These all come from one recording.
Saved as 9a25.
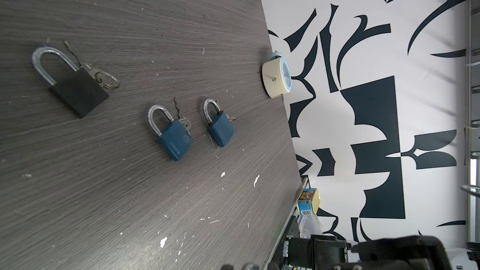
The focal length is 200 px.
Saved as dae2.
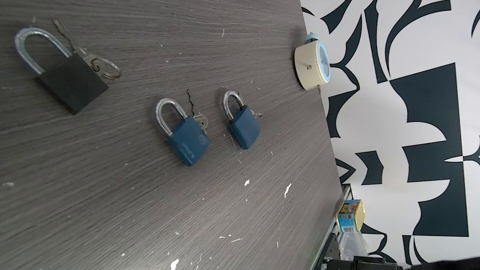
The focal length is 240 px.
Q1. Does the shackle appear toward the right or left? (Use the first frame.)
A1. Left

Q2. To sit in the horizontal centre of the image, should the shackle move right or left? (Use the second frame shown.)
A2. Right

